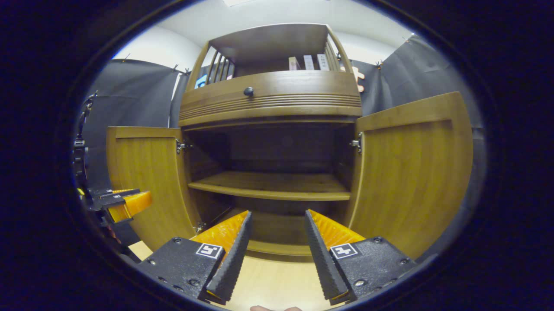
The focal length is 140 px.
From where the picture was taken, the bare shelf near (270, 185) is about 438 millimetres away.
From where the picture was taken, the wooden shoe cabinet near (270, 97) is about 336 millimetres away.
From where the picture was taken, the dark round knob near (248, 90) is about 332 millimetres away.
From where the picture was taken, the point at (217, 178) is about 524 millimetres away.
From where the picture was taken, the point at (375, 183) is about 226 millimetres away.
From where the picture was taken, the point at (323, 239) is about 81 millimetres away.
